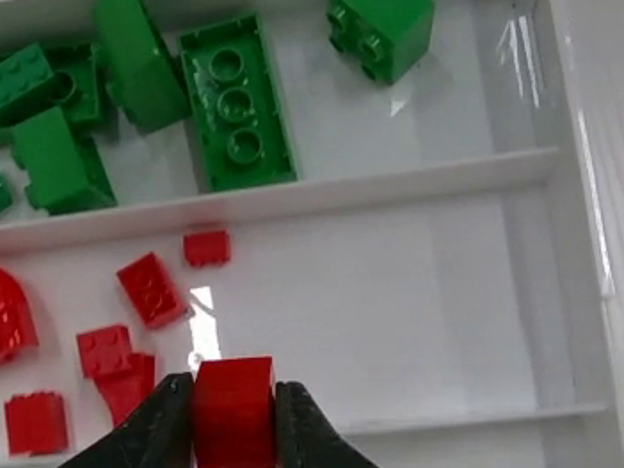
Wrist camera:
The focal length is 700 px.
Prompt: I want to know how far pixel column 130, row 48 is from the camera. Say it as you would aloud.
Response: nine inches

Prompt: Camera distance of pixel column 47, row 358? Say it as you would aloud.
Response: ten inches

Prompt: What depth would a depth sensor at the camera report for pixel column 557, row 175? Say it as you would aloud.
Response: nine inches

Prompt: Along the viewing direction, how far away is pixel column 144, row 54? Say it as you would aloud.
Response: nine inches

